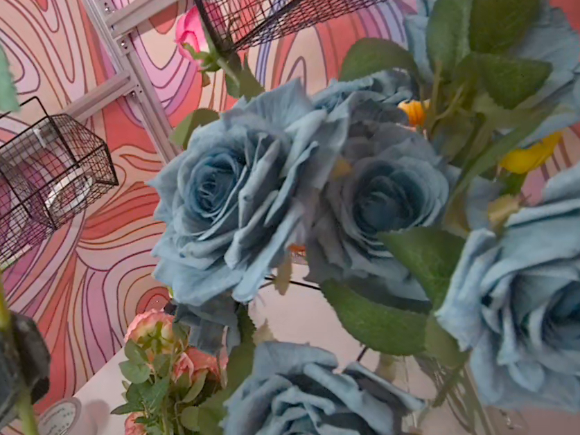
Q1. How far off is point (486,312) from whoever took this picture?
A1. 16.2 cm

Q2. Distance of point (283,352) from the lens?
A2. 19.0 cm

Q3. Determine whether point (134,91) is positioned farther from the camera than point (174,365).
A3. yes

Q4. I want to know how far point (258,177) is from the camera.
A4. 16.9 cm

